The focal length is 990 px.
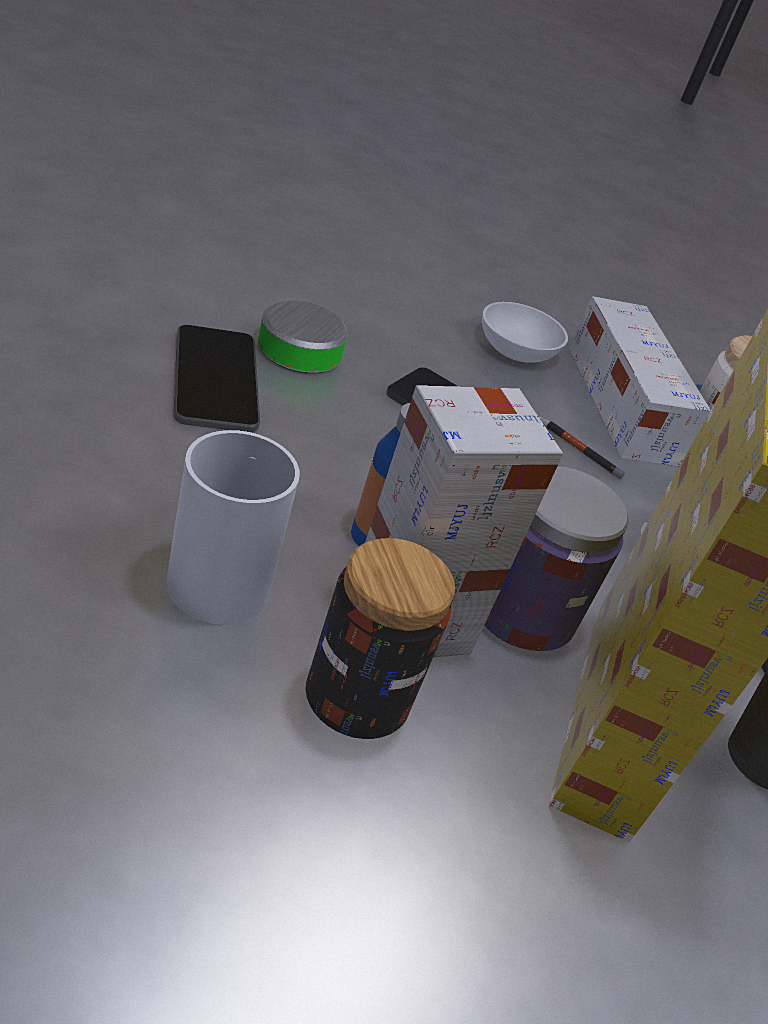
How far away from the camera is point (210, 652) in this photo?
668 millimetres

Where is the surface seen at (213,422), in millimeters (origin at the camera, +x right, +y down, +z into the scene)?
(-147, -77, 852)

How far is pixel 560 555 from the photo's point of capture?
26.79 inches

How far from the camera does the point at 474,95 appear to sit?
1804mm

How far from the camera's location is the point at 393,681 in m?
0.60

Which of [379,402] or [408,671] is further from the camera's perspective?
[379,402]

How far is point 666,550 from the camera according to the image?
2.008ft

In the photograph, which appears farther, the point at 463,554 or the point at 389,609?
the point at 463,554

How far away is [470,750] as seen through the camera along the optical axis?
0.66 meters

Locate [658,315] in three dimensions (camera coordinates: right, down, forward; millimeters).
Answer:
(353, -253, 1271)

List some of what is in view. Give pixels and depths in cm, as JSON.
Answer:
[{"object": "can", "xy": [302, 337], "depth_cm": 94.0}, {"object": "mug", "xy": [227, 529], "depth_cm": 63.2}]

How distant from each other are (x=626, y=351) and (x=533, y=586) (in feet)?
1.32

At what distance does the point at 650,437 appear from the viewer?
3.189ft

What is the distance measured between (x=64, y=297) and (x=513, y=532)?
0.55 metres

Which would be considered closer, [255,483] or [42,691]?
[42,691]

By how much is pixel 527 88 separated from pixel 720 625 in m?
1.67

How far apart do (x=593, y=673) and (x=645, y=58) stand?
2152mm

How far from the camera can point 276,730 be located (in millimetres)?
634
